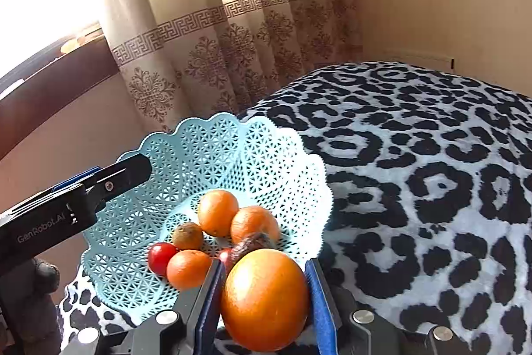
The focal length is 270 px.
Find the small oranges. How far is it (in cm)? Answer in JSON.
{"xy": [217, 212], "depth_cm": 22.2}
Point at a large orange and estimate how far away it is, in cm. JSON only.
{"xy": [266, 298], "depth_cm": 9.3}
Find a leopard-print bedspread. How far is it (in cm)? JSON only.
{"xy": [465, 214], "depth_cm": 19.3}
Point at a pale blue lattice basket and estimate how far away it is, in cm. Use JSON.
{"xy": [268, 153], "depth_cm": 26.4}
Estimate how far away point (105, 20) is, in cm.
43.5
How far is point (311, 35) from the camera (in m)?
1.076
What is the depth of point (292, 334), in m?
0.094
